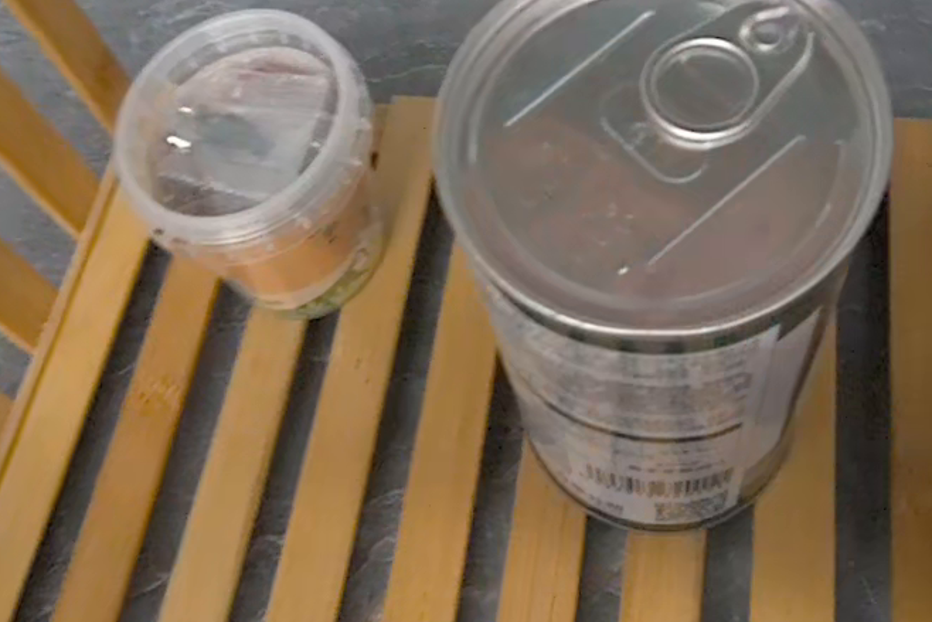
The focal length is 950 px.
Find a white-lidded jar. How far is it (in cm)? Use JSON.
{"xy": [248, 118], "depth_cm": 26.1}
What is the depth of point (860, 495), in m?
0.26
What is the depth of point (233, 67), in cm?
26.8
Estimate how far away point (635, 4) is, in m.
0.18
